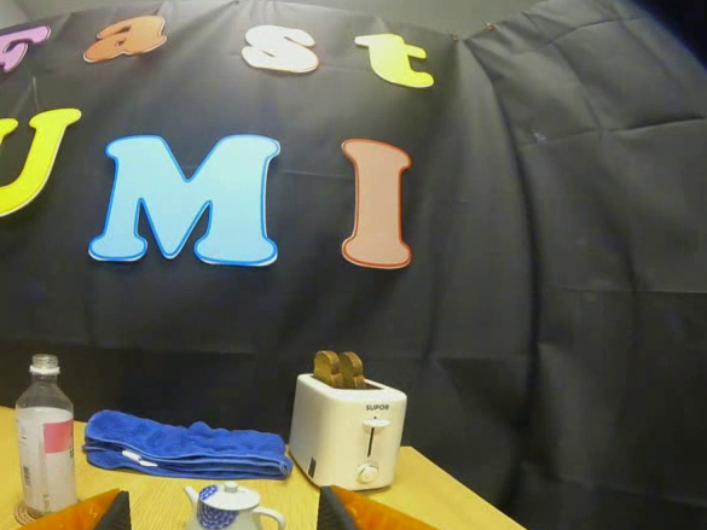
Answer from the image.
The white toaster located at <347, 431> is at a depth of 46.3 cm.
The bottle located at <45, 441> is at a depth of 22.2 cm.
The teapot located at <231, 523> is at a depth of 26.2 cm.
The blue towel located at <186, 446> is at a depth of 47.3 cm.
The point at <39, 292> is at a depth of 53.7 cm.
